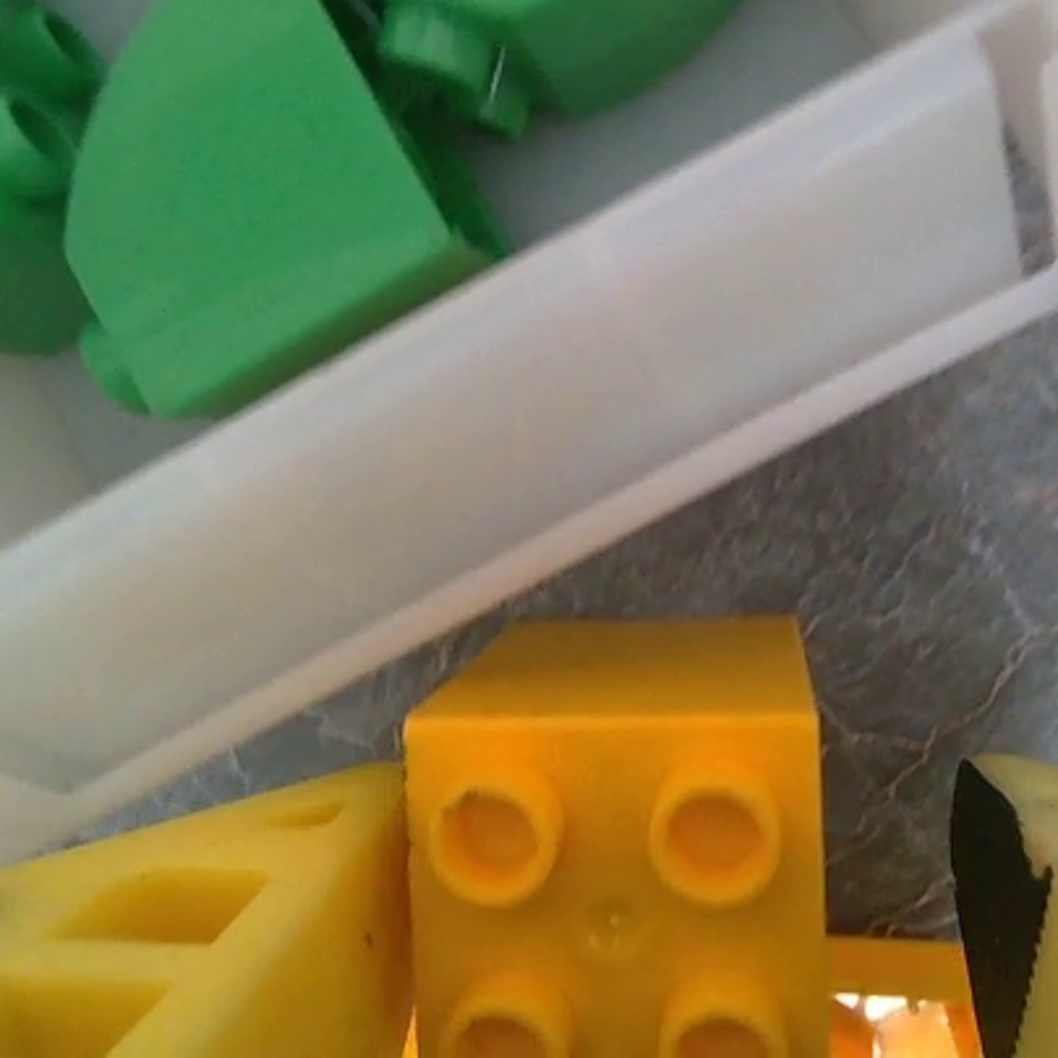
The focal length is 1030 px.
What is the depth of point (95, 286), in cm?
8.1
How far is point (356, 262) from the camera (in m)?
0.080
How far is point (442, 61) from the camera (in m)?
0.085
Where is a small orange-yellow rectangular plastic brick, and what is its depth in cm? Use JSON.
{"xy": [612, 782], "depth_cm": 7.6}
